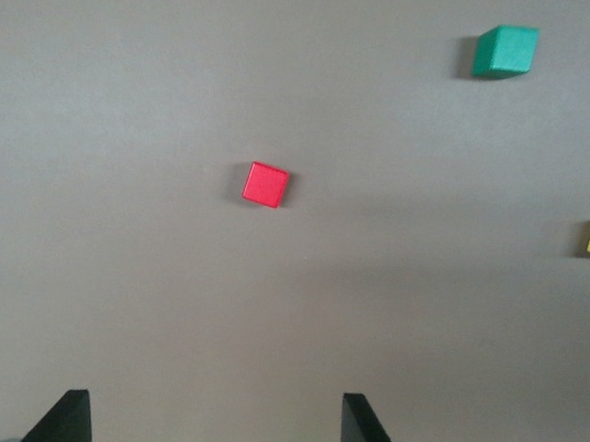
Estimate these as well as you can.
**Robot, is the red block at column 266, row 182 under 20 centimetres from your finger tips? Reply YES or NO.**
NO

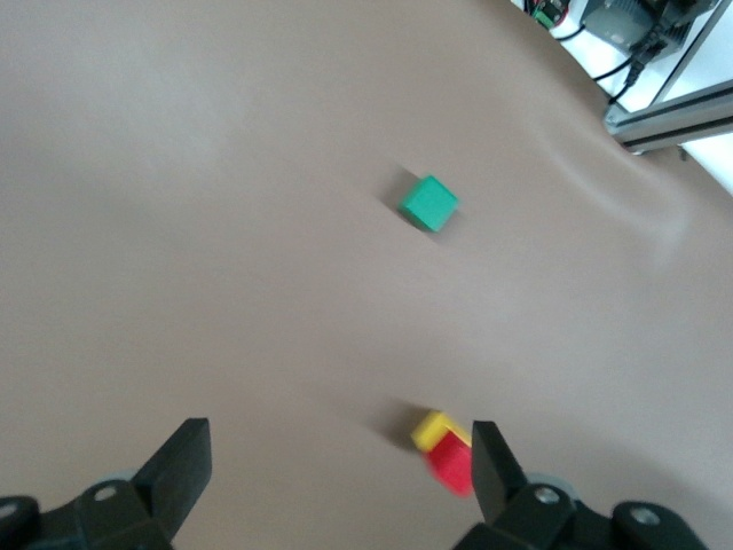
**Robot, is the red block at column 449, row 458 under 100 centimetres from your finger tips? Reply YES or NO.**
YES

